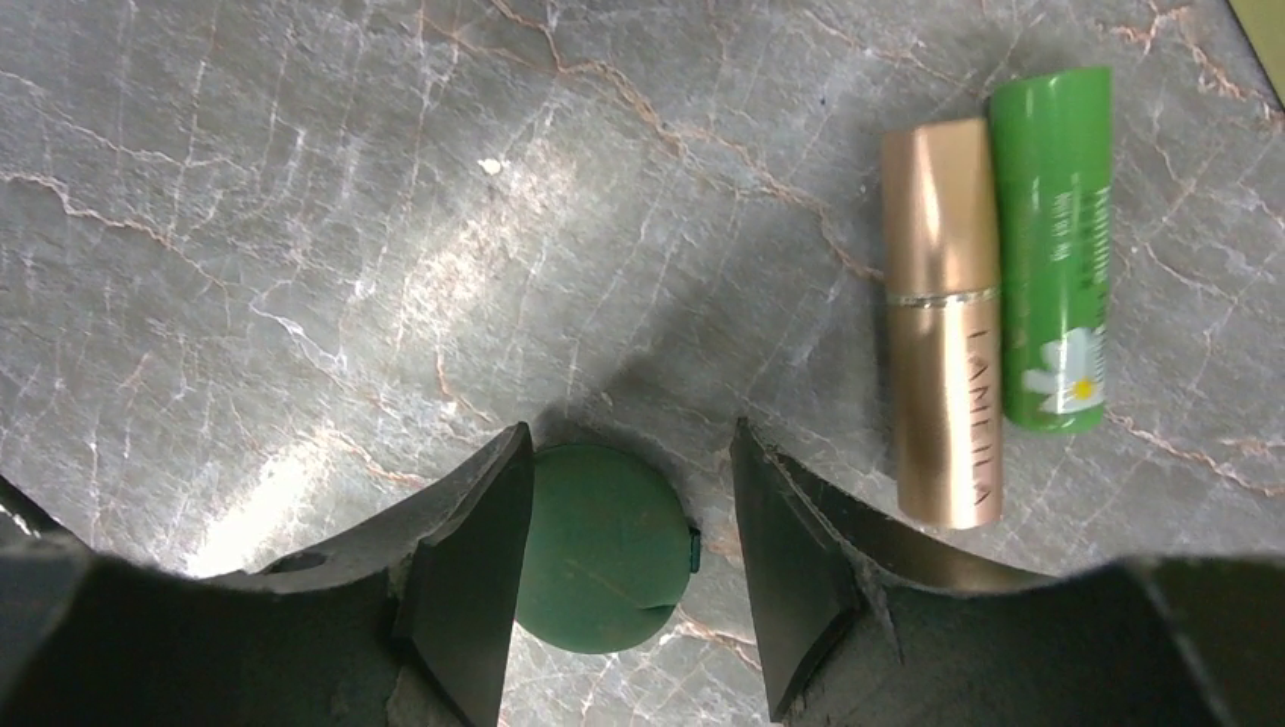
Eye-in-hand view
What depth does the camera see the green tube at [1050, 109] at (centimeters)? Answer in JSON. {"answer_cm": 11.3}
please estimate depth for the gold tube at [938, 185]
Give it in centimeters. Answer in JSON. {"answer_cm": 12.2}
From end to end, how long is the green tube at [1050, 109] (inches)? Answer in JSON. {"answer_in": 2.6}
